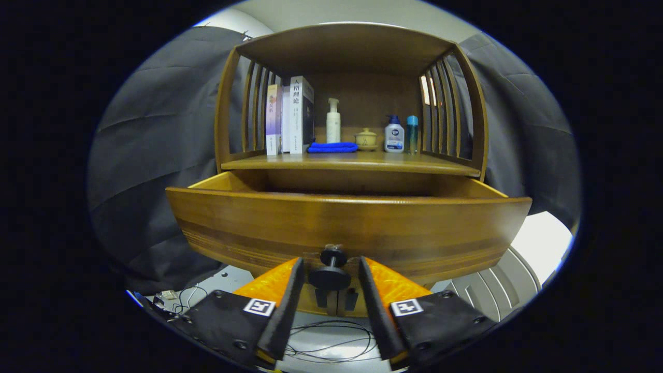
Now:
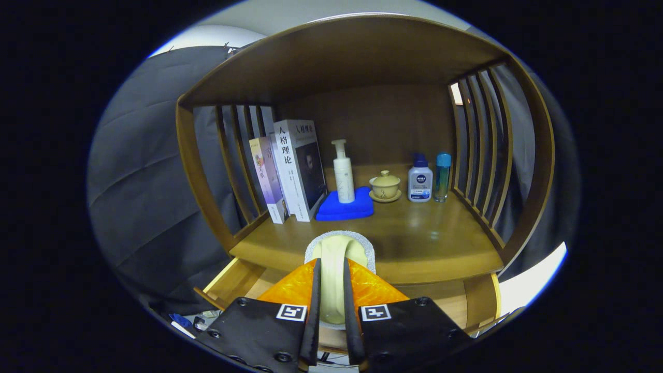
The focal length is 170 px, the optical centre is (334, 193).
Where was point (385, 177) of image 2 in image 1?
[366, 131]
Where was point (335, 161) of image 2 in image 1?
[328, 114]
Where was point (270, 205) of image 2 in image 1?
[270, 136]
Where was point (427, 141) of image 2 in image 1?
[400, 112]
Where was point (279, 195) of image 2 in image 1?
[279, 131]
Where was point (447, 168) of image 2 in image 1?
[415, 126]
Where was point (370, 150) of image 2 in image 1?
[354, 115]
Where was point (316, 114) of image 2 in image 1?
[316, 86]
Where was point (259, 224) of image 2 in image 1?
[253, 155]
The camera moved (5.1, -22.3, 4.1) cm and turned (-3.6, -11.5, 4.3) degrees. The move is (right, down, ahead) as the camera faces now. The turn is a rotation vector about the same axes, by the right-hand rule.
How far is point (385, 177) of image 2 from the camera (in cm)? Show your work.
In image 1: (366, 131)
Lens distortion: too large to triangulate
Depth by eye ≈ 42.8 cm
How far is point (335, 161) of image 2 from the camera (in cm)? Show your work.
In image 1: (328, 114)
Lens distortion: too large to triangulate
Depth by eye ≈ 41.1 cm
